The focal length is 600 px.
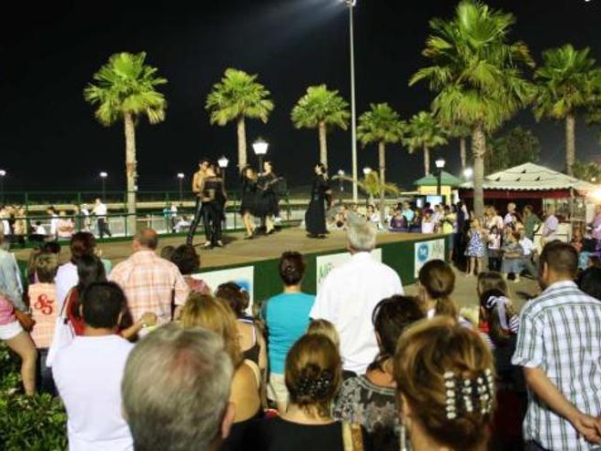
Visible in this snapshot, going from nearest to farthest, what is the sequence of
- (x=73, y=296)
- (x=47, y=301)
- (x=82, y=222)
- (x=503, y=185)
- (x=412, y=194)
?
(x=73, y=296) < (x=47, y=301) < (x=82, y=222) < (x=503, y=185) < (x=412, y=194)

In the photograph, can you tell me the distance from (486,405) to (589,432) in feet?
5.99

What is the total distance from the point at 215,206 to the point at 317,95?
122 feet

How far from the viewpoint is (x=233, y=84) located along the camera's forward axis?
41309 mm

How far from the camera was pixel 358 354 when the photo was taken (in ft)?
16.3

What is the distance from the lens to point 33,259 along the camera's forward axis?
7196 millimetres

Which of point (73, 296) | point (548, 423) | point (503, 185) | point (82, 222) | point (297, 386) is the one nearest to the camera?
point (297, 386)

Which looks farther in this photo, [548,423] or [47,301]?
[47,301]

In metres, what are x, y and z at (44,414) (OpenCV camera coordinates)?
(-1.82, 1.34, 4.26)

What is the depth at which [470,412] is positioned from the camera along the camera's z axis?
1961 mm

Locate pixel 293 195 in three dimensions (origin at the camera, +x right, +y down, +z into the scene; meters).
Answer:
(-0.78, -3.44, 68.45)

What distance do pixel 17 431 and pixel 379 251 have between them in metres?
12.8

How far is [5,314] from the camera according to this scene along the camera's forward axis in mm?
5821

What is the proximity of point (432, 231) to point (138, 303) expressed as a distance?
18.2m

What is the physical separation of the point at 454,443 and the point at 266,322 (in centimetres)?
350

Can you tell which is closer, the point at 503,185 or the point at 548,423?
the point at 548,423

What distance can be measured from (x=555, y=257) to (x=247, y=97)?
38850mm

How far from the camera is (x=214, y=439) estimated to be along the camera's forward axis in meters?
1.87

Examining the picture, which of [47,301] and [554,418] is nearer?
[554,418]

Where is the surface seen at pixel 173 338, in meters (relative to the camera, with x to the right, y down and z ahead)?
(-0.40, 0.35, 1.88)

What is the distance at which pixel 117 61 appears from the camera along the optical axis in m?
33.6

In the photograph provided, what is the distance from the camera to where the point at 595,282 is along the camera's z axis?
15.4 feet

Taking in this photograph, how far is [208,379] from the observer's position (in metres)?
1.83
